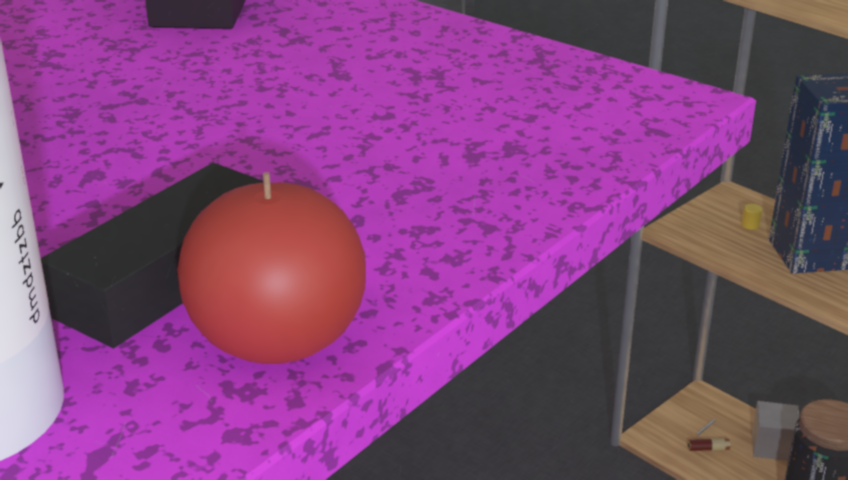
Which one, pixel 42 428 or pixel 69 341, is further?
pixel 69 341

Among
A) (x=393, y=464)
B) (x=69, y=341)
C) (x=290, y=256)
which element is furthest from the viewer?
(x=393, y=464)

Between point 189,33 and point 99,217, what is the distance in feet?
0.750

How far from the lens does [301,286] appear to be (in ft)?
1.556

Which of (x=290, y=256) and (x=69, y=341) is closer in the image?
(x=290, y=256)

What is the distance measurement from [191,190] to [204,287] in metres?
0.106

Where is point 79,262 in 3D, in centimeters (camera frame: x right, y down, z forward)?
(-14.0, 0.9, 52.3)

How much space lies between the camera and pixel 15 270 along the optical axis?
17.35 inches

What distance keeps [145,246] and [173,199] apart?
40 millimetres

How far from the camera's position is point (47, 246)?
58.9 cm

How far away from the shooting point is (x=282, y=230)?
47.7 cm

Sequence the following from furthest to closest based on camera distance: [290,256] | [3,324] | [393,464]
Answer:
[393,464] → [290,256] → [3,324]

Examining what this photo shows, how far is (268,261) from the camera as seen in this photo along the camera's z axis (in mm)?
472

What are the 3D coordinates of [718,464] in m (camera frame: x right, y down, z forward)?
(0.358, 0.273, 1.558)

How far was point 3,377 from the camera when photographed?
450mm

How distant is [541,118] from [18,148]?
33.7cm

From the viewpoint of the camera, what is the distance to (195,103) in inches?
28.32

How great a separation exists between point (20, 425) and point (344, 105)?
0.308 meters

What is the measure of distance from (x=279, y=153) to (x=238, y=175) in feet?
0.274

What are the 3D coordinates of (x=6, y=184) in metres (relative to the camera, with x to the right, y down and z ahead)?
(-0.139, -0.019, 0.427)

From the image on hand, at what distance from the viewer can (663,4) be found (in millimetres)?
1295

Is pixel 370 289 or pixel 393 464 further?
pixel 393 464

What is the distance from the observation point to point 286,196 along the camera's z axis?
0.491 meters
